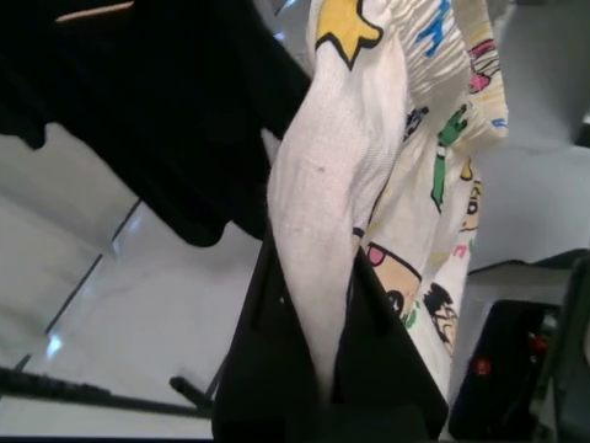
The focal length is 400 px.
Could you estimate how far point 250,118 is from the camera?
630mm

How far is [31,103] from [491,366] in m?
0.864

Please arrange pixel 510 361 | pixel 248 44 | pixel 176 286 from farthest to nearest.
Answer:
pixel 176 286 > pixel 510 361 > pixel 248 44

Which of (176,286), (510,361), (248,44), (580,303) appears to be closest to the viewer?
(580,303)

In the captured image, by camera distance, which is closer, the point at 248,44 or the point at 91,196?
the point at 248,44

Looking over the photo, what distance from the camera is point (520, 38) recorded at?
1.348 meters

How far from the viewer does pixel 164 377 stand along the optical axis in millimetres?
1203

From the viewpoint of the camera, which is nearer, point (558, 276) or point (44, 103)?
point (44, 103)

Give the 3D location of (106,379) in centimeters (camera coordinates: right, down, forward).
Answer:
(-61.7, 51.8, 125.6)

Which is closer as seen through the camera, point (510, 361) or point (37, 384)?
point (37, 384)

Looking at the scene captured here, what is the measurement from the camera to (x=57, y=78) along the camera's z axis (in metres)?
0.503

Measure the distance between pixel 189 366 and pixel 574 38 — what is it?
1570 millimetres

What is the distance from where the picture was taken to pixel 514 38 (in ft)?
4.446

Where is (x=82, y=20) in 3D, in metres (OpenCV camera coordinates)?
(-0.255, -0.243, 0.460)

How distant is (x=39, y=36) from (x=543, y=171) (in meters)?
1.178

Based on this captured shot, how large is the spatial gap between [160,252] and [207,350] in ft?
1.426

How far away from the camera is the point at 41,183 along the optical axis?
127.0cm

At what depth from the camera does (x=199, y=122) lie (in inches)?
24.10

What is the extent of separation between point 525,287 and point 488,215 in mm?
353

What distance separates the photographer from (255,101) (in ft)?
1.952

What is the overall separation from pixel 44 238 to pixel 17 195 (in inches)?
7.25

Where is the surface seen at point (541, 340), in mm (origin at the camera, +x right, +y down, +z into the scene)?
(475, 229, 787)

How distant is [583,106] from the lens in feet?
3.797
